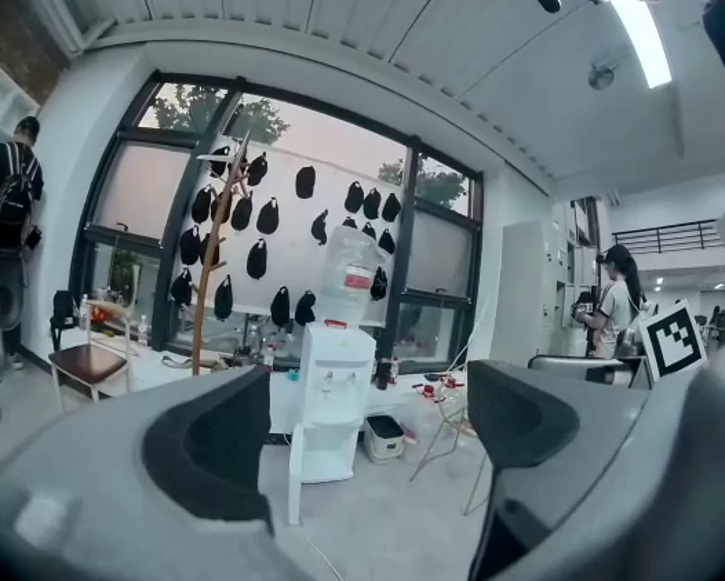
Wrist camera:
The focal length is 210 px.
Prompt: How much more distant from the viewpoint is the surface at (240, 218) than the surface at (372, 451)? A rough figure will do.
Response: 0.2 m

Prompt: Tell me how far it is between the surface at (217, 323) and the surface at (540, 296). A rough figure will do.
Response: 2.4 m

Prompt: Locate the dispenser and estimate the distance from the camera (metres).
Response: (335, 392), 0.9 m

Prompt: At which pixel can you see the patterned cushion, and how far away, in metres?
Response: patterned cushion not visible

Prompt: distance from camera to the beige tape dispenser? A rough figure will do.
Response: no beige tape dispenser in this image

